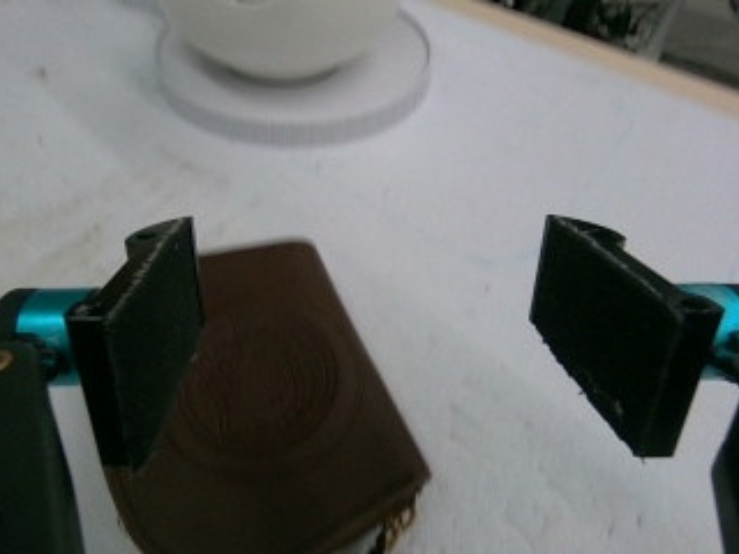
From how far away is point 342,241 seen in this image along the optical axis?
223mm

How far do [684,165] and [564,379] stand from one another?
161mm

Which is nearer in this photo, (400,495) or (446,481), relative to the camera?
(400,495)

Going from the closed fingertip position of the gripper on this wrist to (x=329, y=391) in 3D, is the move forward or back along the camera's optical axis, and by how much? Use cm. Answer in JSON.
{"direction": "forward", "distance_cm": 3.5}

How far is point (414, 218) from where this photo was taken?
0.24 meters

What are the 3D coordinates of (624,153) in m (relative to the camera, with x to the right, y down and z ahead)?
(0.136, -0.066, 0.280)

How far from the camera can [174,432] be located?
0.451 ft

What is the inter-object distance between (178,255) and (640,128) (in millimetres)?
288

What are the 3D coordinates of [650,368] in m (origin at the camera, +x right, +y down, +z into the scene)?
(0.044, 0.015, 0.084)

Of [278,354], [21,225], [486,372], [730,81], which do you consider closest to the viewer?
[278,354]

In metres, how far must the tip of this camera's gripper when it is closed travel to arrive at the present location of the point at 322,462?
0.05

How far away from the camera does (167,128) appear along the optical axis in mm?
263

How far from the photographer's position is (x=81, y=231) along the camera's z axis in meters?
0.21

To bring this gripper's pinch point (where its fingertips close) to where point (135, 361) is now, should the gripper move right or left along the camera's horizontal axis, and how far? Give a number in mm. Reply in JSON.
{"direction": "left", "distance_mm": 36}

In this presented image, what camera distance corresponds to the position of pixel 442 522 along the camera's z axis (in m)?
0.15

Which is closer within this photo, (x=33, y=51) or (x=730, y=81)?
(x=33, y=51)

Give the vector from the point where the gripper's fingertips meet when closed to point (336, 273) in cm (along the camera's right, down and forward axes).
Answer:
(-1.4, -0.8, 9.9)

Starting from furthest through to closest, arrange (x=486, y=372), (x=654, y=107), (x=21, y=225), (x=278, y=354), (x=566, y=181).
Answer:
1. (x=654, y=107)
2. (x=566, y=181)
3. (x=21, y=225)
4. (x=486, y=372)
5. (x=278, y=354)

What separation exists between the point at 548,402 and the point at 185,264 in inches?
5.46

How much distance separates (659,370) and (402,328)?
12.0 cm

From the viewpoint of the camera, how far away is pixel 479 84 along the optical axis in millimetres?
312

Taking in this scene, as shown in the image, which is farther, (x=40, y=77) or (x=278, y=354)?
(x=40, y=77)

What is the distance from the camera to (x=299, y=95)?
10.55 inches

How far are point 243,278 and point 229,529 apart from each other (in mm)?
79

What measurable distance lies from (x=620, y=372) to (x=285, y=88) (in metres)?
0.23

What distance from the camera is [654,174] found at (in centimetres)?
27.1

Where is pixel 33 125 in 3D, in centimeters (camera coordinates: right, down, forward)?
(-18.2, -8.2, 25.6)
